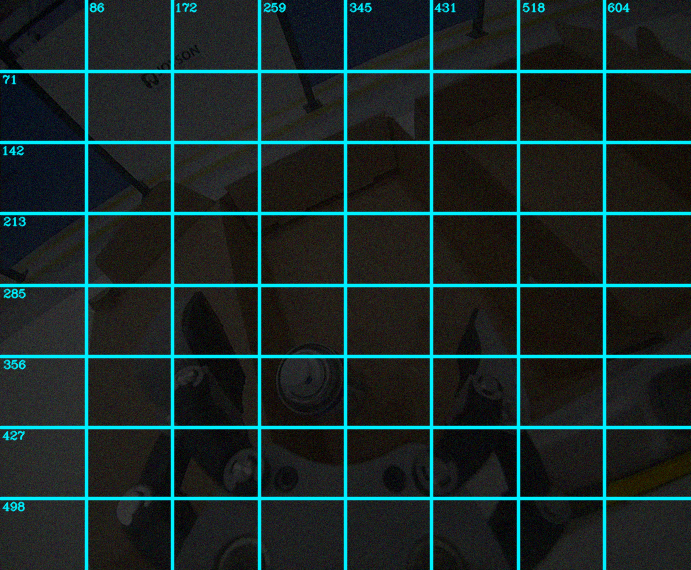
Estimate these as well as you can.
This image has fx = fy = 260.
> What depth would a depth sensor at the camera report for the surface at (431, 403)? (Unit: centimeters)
22
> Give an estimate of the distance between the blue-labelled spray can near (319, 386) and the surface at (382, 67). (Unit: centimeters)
260
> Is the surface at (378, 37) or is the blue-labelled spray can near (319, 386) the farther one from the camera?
surface at (378, 37)
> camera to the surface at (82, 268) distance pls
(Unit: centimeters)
185
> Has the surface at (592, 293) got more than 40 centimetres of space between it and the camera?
No
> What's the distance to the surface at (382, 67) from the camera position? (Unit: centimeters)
194
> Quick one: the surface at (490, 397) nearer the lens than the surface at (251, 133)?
Yes
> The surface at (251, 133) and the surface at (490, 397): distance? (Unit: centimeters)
239
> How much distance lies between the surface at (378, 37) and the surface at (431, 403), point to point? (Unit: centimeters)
254
